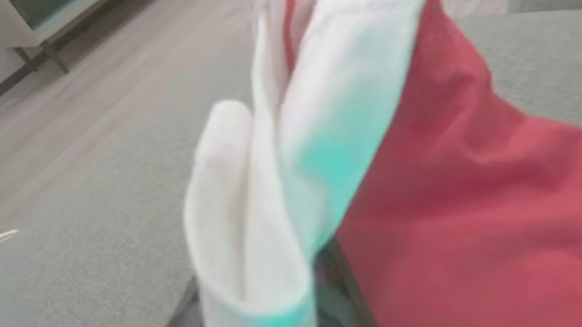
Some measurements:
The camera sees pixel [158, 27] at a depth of 6 feet.
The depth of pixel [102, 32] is 7 feet.
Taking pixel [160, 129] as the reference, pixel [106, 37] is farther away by 6 feet.
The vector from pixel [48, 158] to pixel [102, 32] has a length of 3 feet.
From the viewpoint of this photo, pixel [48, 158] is 5 feet away.
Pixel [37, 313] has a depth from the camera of 1 foot.
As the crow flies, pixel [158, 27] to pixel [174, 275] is 6 feet.
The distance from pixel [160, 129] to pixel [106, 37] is 6 feet.
